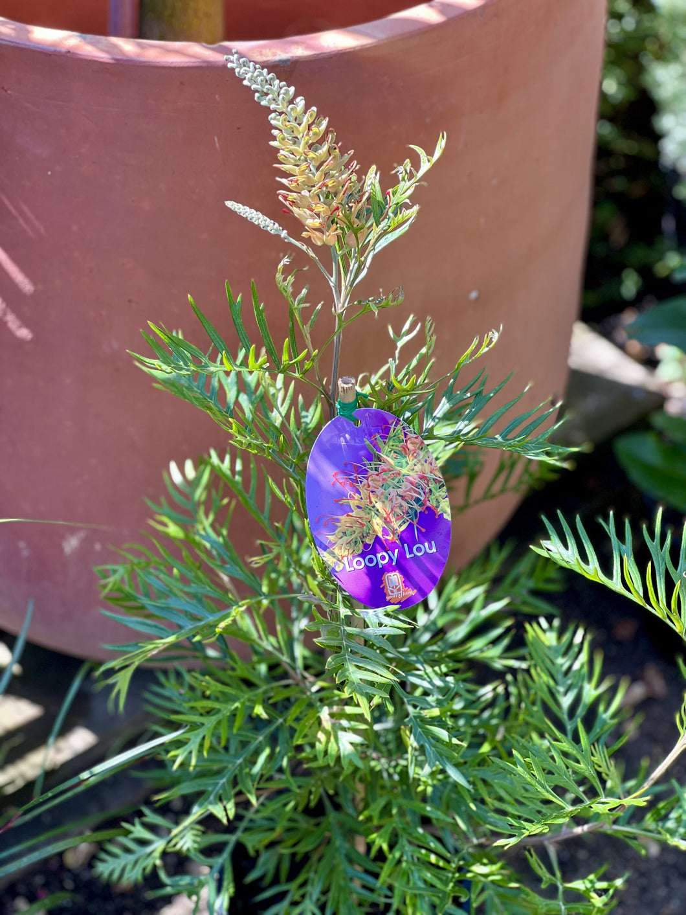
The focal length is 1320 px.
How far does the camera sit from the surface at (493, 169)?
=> 41 inches
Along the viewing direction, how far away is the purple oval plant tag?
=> 32 inches
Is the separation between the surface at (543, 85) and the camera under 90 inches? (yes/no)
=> yes
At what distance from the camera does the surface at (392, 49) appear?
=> 36 inches
